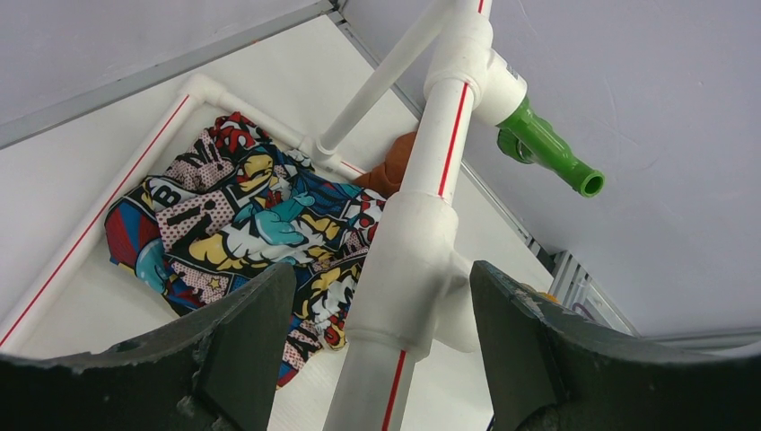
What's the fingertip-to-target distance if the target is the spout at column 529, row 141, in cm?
17.0
